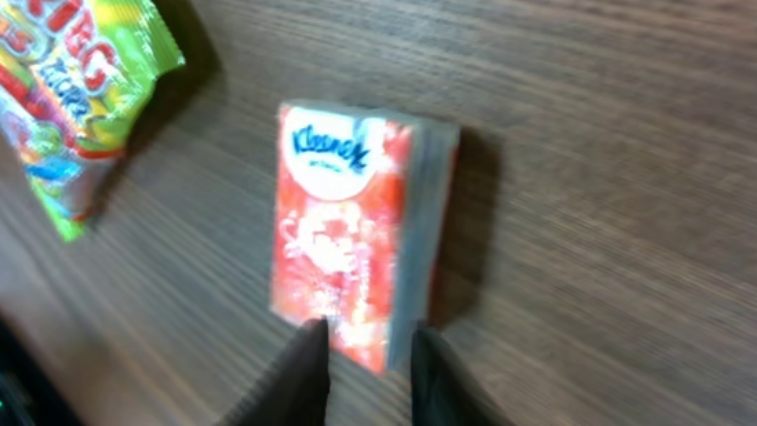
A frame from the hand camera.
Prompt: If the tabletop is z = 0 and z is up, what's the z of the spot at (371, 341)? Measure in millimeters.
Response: 36 millimetres

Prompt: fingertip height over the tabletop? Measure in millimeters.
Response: 55 millimetres

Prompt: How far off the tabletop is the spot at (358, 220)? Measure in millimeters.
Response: 36 millimetres

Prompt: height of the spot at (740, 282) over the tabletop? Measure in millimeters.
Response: 0 millimetres

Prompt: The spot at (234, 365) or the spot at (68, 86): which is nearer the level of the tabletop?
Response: The spot at (234, 365)

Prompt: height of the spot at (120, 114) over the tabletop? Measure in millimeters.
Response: 26 millimetres

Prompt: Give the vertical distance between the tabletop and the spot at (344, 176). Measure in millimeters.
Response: 37 millimetres

